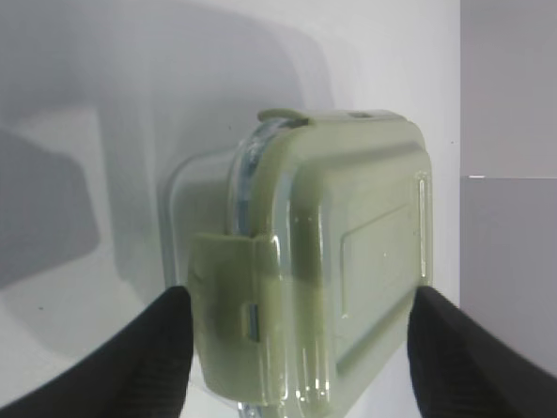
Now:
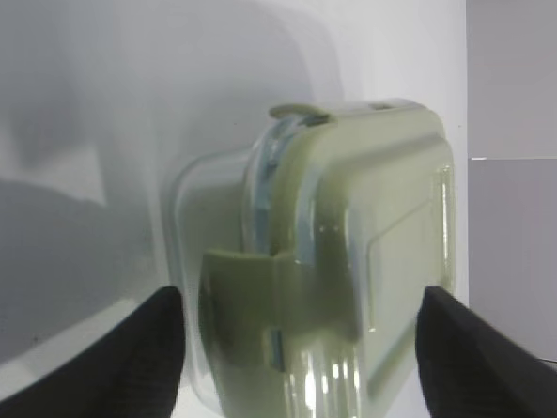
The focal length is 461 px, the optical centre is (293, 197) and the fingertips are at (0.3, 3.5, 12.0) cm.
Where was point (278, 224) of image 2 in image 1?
[257, 211]
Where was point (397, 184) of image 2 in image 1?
[373, 186]
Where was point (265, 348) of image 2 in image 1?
[243, 321]
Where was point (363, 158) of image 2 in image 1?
[339, 159]
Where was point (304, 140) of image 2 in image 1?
[283, 140]
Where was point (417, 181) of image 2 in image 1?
[393, 185]
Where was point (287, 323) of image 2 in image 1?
[263, 298]
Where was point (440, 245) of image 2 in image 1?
[416, 246]
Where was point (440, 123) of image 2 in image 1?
[419, 134]
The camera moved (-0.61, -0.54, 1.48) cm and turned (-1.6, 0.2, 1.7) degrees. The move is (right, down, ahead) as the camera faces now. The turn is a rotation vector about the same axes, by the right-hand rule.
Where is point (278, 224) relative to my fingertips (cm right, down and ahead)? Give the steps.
Match in image 1: (257, 211)
Lens distortion: small
Without the rotation = (257, 211) rotated by (1.6, -0.2, -1.7) degrees = (256, 199)
Parallax in y = 199 - 224 = -25 px
Pixels from centre = 199 - 197 = 2 px
Depth = (focal length * move down - pixels from centre * move ahead) / parallax = (461 * (-0.54) - 2 * 1.48) / (-25) = (-248.94 - 2.96) / (-25) = -251.9 / (-25) = 10.1 cm
Right of the camera = (x - centre x) * depth / focal length = (278 - 293) * 10.1 / 461 = -0.3 cm
Down from the camera = (y - centre y) * depth / focal length = (224 - 197) * 10.1 / 461 = 0.6 cm
From the fingertips = (right, down, depth) - fingertips = (-0.3, 0.6, 10.1) - (0.3, 3.5, 12.0) = (-0.6, -2.9, -1.9) cm
Between the fingers? no
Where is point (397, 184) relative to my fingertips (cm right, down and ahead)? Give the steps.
Match in image 1: (373, 186)
Lens distortion: small
Without the rotation = (373, 186) rotated by (1.6, -0.2, -1.7) degrees = (371, 171)
Parallax in x = 371 - 397 = -26 px
Pixels from centre = 371 - 293 = 78 px
Depth = (focal length * move right - pixels from centre * move ahead) / parallax = (461 * (-0.61) - 78 * 1.48) / (-26) = (-281.21 - 115.44) / (-26) = -396.65 / (-26) = 15.3 cm
Right of the camera = (x - centre x) * depth / focal length = (397 - 293) * 15.3 / 461 = 3.5 cm
Down from the camera = (y - centre y) * depth / focal length = (184 - 197) * 15.3 / 461 = -0.4 cm
From the fingertips = (right, down, depth) - fingertips = (3.5, -0.4, 15.3) - (0.3, 3.5, 12.0) = (3.2, -3.9, 3.3) cm
Between the fingers? no
